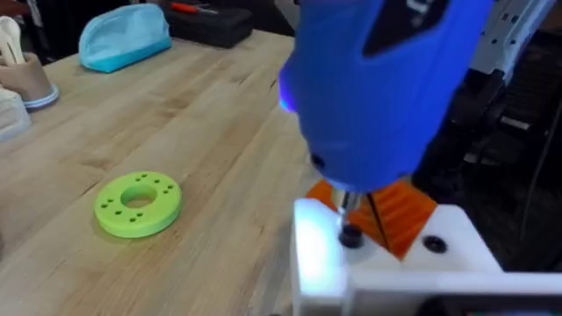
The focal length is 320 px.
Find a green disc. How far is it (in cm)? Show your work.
Pixel: (129, 219)
Edges: (96, 204), (180, 204)
Apparent size = 180 - 96 = 84 px
Actual size: about 8.6 cm
Distance from the camera = focal length * actual size / apparent size = 320 * 8.6 / 84 = 32.8 cm
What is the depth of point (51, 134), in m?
0.453
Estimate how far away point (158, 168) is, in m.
0.420
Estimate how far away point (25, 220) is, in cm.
33.4
